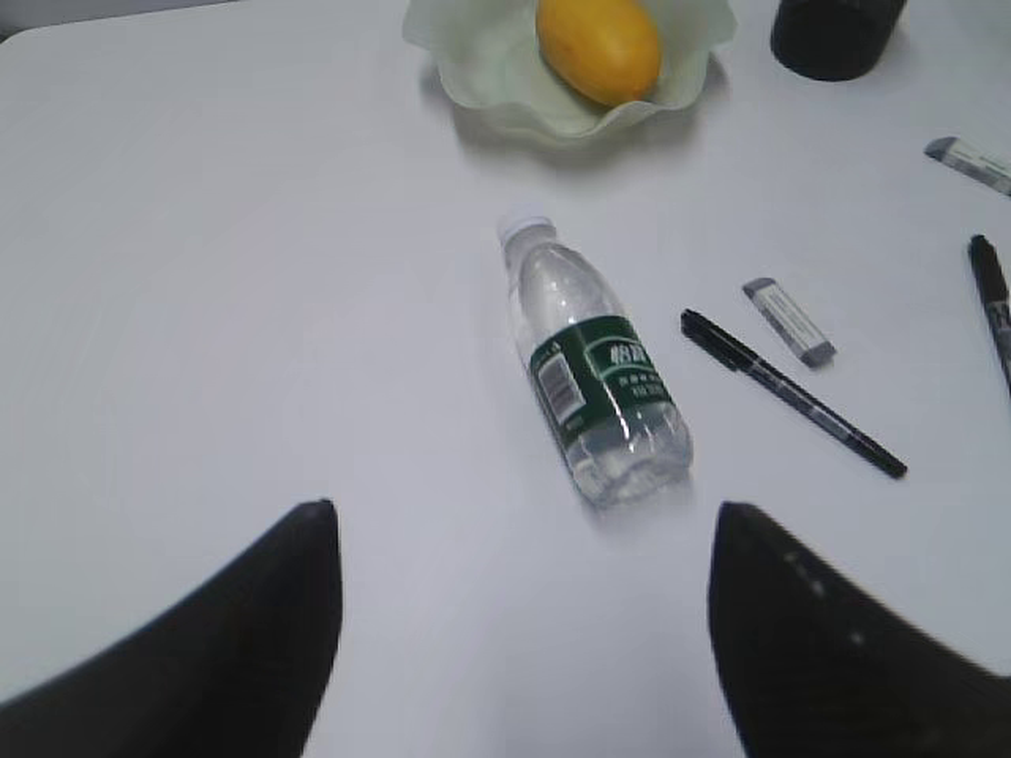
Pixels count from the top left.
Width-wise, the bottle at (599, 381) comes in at 56 millimetres.
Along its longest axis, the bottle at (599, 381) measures 161 millimetres.
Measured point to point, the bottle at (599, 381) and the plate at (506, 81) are 277 millimetres apart.
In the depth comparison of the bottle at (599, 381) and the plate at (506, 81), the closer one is the bottle.
